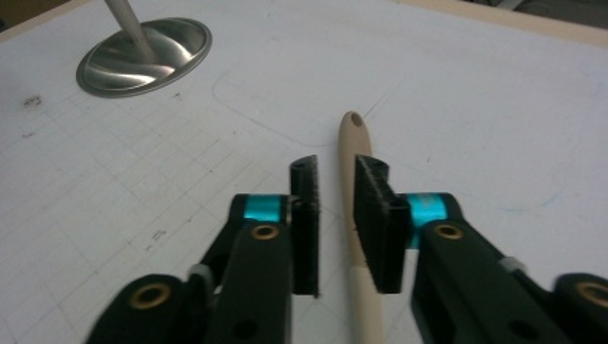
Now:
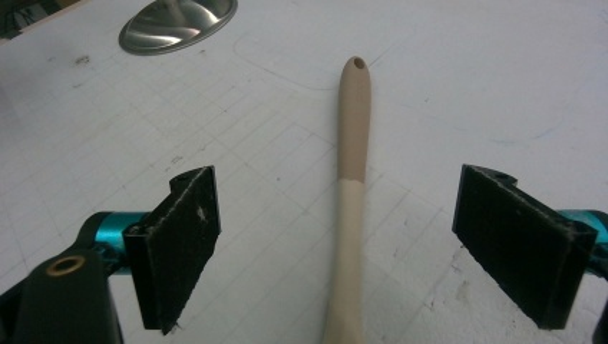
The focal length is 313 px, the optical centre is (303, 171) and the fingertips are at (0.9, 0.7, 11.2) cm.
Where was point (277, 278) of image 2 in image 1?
out of view
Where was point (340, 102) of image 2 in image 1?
[340, 164]
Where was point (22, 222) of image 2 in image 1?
out of view
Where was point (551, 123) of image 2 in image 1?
[555, 188]
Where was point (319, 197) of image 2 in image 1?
[328, 281]
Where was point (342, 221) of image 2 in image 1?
[359, 313]
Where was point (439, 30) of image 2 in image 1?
[430, 78]
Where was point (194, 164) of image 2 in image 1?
[181, 239]
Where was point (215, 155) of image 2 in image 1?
[205, 228]
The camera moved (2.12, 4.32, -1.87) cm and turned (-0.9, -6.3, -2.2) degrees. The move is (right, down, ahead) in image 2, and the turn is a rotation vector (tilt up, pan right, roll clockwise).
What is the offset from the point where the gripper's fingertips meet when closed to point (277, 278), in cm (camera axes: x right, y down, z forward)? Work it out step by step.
In image 1: out of view, so can't triangulate
Depth ≈ 16.3 cm
Right of the camera = (x - centre x) * depth / focal length = (277 - 303) * 16.3 / 313 = -1.4 cm
Down from the camera = (y - centre y) * depth / focal length = (278 - 171) * 16.3 / 313 = 5.6 cm
Offset = (right, down, depth) - fingertips = (-1.4, 5.6, 16.3) - (0.9, 0.7, 11.2) = (-2.3, 4.9, 5.1) cm
If I closed now, would that point be between the fingertips? no
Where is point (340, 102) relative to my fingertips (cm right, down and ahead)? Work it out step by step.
In image 1: (340, 164)
Lens distortion: small
Without the rotation = (340, 164) rotated by (0.9, 6.3, 2.2) degrees = (376, 161)
Disparity in y = 161 - 102 = 59 px
Pixels from centre = 161 - 171 = -10 px
Depth = (focal length * move down - pixels from centre * move ahead) / disparity = (313 * 4.32 - (-10) * (-1.87)) / 59 = (1352.16 - 18.7) / 59 = 1333.46 / 59 = 22.6 cm
Right of the camera = (x - centre x) * depth / focal length = (340 - 303) * 22.6 / 313 = 2.7 cm
Down from the camera = (y - centre y) * depth / focal length = (102 - 171) * 22.6 / 313 = -5.0 cm
Offset = (right, down, depth) - fingertips = (2.7, -5.0, 22.6) - (0.9, 0.7, 11.2) = (1.8, -5.7, 11.4) cm
If I closed now, would that point be between the fingertips? no
